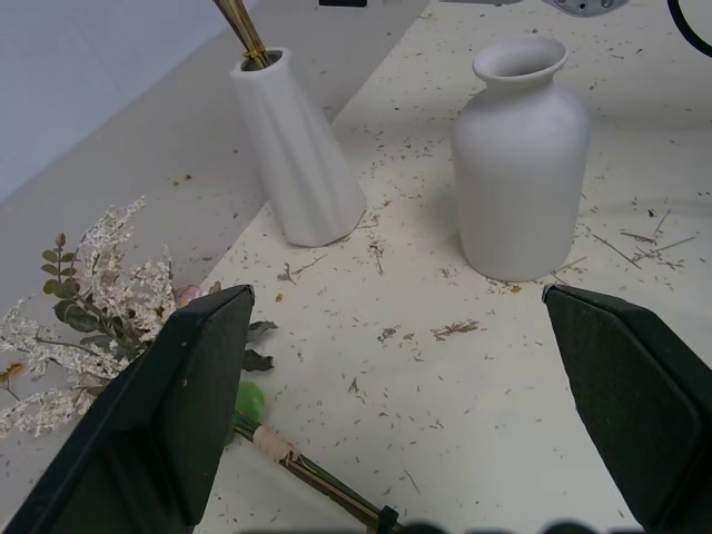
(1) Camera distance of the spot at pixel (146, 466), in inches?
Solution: Roughly 2.4 inches.
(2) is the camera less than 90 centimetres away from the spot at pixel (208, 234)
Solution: yes
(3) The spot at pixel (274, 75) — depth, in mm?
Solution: Estimated at 268 millimetres.
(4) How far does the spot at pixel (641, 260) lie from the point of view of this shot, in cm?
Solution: About 28.0 centimetres from the camera.
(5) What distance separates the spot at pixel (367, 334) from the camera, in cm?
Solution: 29.5 centimetres or so.
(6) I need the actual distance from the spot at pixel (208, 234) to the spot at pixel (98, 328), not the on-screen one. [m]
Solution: Around 0.161 metres.
